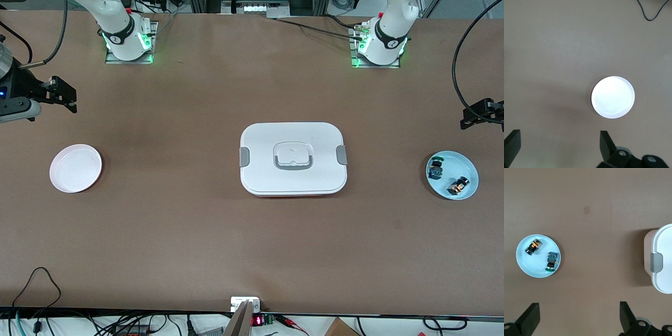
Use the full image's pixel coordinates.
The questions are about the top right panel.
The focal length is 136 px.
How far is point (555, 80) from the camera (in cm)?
58.5
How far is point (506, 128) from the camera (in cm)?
61.7
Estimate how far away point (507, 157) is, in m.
0.120
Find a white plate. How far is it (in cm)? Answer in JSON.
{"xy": [613, 97], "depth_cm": 59.1}
